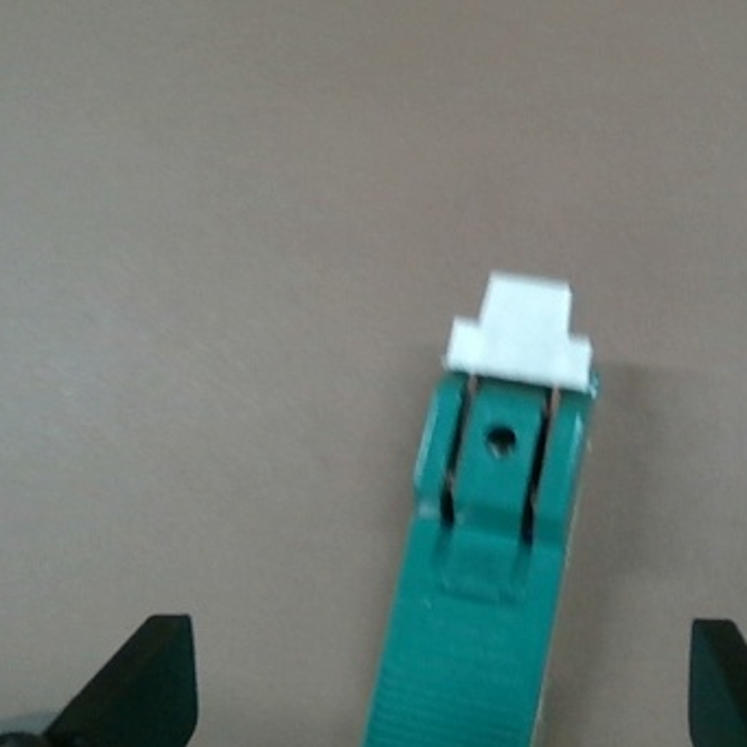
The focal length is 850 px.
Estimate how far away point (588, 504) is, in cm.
26.3
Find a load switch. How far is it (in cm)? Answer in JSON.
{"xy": [485, 634], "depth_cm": 22.7}
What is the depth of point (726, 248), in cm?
28.1
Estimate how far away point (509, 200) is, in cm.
29.2
